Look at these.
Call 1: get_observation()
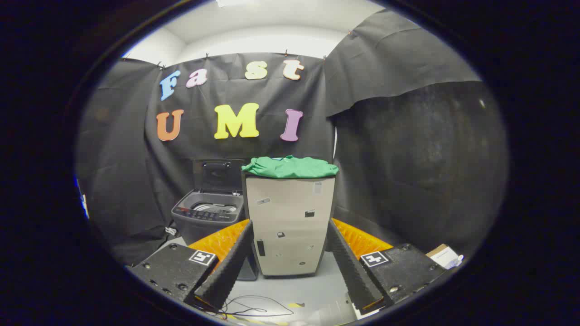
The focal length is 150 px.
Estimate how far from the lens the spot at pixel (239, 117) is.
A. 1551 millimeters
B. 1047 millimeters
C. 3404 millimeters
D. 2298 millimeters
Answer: B. 1047 millimeters
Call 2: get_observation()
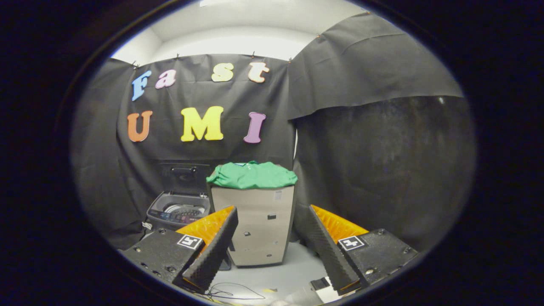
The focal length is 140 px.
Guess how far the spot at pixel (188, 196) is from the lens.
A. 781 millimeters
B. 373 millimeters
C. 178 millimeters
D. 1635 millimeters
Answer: A. 781 millimeters
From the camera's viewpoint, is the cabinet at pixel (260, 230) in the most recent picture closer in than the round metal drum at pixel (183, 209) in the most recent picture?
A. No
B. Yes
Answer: B. Yes
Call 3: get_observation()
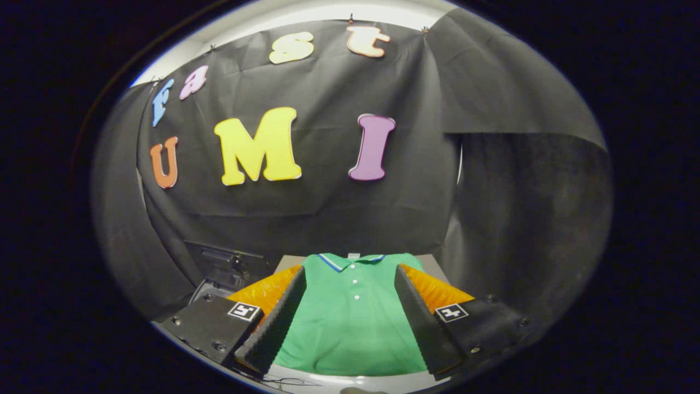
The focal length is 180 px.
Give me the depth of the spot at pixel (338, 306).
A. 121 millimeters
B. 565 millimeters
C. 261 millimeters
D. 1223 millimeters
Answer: C. 261 millimeters
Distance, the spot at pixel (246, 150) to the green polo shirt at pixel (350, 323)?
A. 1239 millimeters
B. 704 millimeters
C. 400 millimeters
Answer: B. 704 millimeters
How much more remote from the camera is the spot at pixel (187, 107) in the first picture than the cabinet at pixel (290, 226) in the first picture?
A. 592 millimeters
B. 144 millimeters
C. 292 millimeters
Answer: C. 292 millimeters
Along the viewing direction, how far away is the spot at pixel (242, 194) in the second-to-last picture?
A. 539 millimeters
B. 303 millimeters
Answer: A. 539 millimeters
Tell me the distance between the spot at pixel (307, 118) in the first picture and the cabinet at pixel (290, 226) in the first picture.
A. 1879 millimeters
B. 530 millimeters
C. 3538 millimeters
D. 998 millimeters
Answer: D. 998 millimeters
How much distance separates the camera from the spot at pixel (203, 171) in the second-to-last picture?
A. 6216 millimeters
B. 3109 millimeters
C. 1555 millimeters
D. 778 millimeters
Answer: D. 778 millimeters
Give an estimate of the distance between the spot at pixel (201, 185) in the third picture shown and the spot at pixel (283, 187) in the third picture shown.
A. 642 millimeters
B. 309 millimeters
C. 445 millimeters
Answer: C. 445 millimeters
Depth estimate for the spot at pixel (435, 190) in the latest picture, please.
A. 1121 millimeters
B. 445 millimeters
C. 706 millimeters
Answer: C. 706 millimeters
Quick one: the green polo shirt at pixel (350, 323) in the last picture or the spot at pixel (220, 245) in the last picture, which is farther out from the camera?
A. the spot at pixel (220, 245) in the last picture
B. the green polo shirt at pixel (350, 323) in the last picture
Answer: A. the spot at pixel (220, 245) in the last picture
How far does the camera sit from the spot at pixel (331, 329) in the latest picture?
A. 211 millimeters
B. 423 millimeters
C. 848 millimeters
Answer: A. 211 millimeters
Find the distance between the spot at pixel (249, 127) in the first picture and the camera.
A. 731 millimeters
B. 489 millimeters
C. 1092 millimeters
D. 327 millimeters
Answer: C. 1092 millimeters
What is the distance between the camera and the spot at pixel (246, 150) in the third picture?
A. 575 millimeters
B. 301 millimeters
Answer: A. 575 millimeters
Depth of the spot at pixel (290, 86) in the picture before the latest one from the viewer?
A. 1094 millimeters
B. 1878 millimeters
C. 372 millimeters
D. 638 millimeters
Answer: A. 1094 millimeters
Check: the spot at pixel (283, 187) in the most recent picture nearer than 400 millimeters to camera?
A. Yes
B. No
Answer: B. No
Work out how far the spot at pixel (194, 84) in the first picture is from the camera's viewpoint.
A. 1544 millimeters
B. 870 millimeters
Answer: B. 870 millimeters
